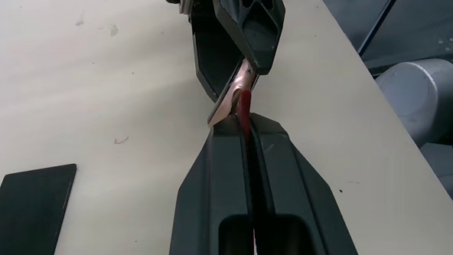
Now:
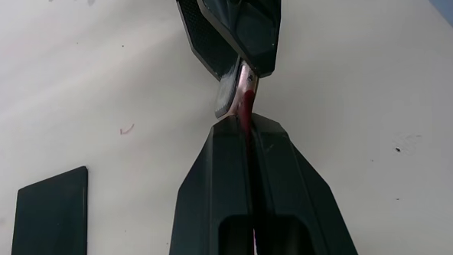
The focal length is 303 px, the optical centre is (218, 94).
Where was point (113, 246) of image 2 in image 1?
[85, 237]
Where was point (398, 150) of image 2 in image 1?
[341, 191]
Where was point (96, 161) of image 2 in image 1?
[86, 162]
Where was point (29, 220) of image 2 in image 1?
[8, 203]
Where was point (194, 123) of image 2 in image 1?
[182, 145]
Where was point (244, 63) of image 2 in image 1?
on the gripper
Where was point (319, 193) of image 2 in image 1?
on the gripper
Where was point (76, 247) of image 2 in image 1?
[50, 233]
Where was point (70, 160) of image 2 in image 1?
[61, 157]
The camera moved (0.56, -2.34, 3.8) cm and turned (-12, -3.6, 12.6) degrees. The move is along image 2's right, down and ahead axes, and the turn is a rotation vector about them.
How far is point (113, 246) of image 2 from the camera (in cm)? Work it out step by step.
Match in image 1: (85, 237)
Lens distortion: small
Corrected for the turn = (85, 237) rotated by (12, 3.6, -12.6) degrees = (140, 184)
Disparity in y = 184 - 246 = -62 px
Pixels from centre = 184 - 94 = 90 px
Depth = (focal length * move down - pixels from centre * move ahead) / disparity = (303 * (-2.34) - 90 * 3.8) / (-62) = (-709.02 - 342) / (-62) = -1051.02 / (-62) = 17.0 cm
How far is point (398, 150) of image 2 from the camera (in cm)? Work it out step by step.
Match in image 1: (341, 191)
Lens distortion: small
Corrected for the turn = (341, 191) rotated by (12, 3.6, -12.6) degrees = (370, 96)
Disparity in y = 96 - 150 = -54 px
Pixels from centre = 96 - 94 = 2 px
Depth = (focal length * move down - pixels from centre * move ahead) / disparity = (303 * (-2.34) - 2 * 3.8) / (-54) = (-709.02 - 7.6) / (-54) = -716.62 / (-54) = 13.3 cm
